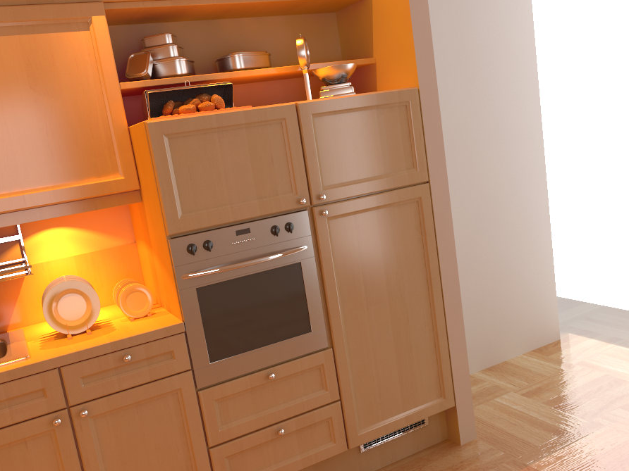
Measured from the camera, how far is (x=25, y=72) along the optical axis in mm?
2254

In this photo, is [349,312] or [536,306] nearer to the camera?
[349,312]

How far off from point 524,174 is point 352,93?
1.71 meters

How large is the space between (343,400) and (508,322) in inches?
65.2

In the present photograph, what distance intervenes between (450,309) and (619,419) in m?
1.01

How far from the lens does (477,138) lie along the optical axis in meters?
3.68

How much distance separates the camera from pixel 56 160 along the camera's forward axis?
2.33 metres

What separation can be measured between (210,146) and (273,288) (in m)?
0.61

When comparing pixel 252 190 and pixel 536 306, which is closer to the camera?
pixel 252 190

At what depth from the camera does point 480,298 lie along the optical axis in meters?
3.78

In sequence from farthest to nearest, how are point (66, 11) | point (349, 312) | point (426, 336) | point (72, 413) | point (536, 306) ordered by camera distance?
point (536, 306)
point (426, 336)
point (349, 312)
point (66, 11)
point (72, 413)

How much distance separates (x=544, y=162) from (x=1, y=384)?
3260 mm

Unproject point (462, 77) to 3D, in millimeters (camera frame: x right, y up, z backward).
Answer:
(842, 900, -3590)

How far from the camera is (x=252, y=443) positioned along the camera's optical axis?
2478 mm

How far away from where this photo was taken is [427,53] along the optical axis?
2733 mm

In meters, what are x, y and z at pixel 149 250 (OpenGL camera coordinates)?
(-0.69, -0.06, -2.58)

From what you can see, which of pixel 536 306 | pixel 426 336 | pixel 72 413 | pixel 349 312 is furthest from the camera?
pixel 536 306

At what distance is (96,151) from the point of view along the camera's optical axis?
239cm

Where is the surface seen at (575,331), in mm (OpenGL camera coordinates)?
(1756, -652, -4224)

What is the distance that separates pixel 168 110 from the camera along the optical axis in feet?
7.91

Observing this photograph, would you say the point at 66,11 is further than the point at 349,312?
No

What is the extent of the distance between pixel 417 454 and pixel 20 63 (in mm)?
2386

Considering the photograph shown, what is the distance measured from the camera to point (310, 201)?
2537 millimetres
